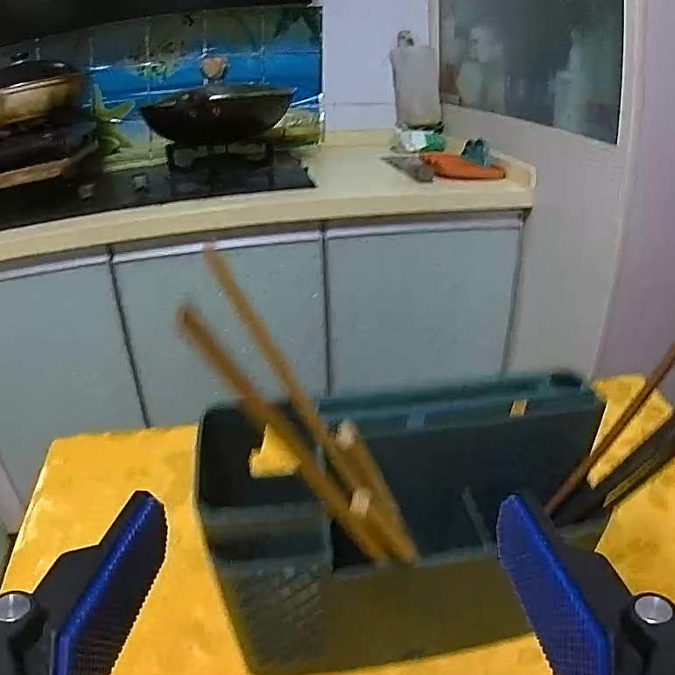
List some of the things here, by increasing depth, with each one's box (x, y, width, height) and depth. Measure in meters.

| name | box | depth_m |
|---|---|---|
| wooden chopstick | [349, 487, 45, 76] | 0.179 |
| wooden chopstick | [335, 420, 83, 143] | 0.187 |
| wooden chopstick | [203, 243, 212, 318] | 0.192 |
| wooden chopstick | [176, 304, 210, 259] | 0.207 |
| black wok | [140, 84, 154, 62] | 0.878 |

